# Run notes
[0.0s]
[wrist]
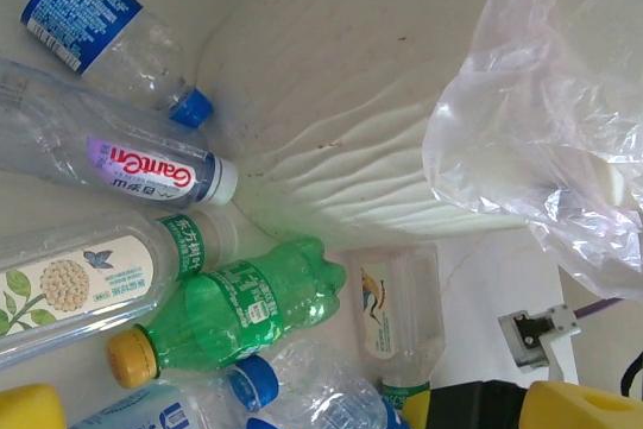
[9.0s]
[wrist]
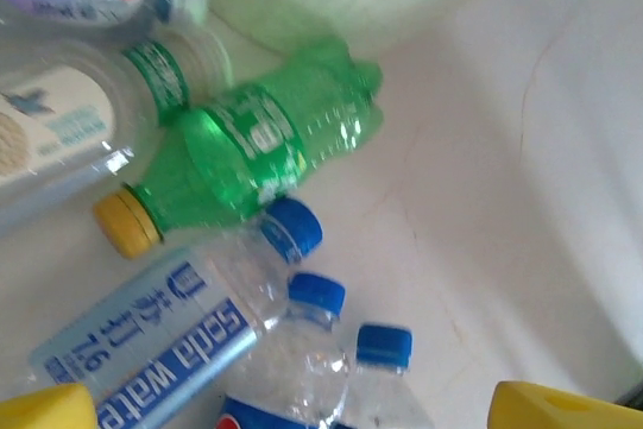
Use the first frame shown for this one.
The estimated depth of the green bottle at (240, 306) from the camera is 268 mm.
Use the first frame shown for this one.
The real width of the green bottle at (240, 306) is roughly 53 mm.
